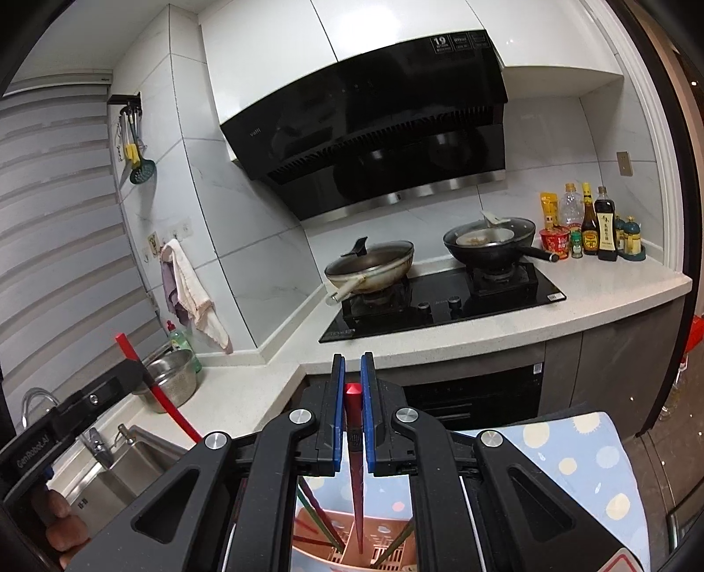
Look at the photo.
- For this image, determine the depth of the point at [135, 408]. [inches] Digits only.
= 26.9
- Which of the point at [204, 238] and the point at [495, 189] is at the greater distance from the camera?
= point at [495, 189]
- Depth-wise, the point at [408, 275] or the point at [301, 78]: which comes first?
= point at [301, 78]
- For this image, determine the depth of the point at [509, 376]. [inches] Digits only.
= 24.6
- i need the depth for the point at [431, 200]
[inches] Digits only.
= 41.3
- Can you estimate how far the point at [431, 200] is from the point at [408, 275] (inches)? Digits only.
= 13.1
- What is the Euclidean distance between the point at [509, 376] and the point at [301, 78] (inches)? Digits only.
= 40.3
